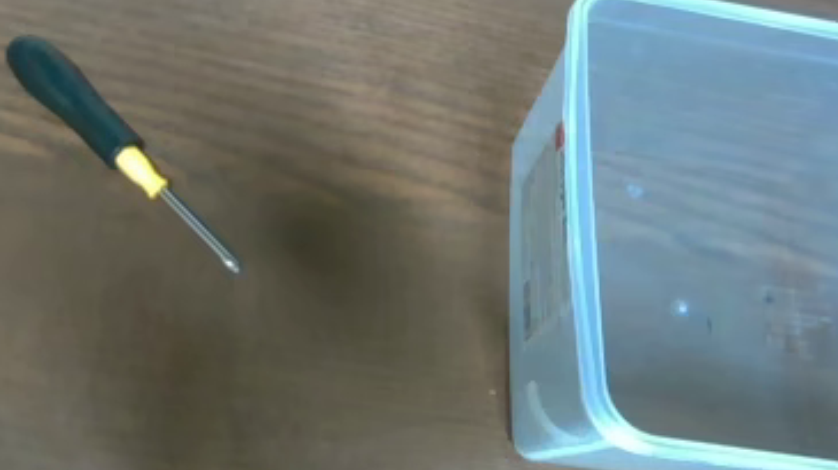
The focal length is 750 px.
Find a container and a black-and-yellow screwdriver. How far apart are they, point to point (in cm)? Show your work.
Container: at (784, 166), depth ≈ 39.1 cm
Black-and-yellow screwdriver: at (42, 67), depth ≈ 34.5 cm
Gap in the image plane ≈ 37.6 cm
Depth gap = 39.1 - 34.5 = 4.6 cm
Straight-line distance = √(gap in the image plane² + depth gap²) = √(37.6² + 4.6²) = 37.9 cm
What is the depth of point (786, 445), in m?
0.336
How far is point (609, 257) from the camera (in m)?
0.359
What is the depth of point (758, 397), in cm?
34.3
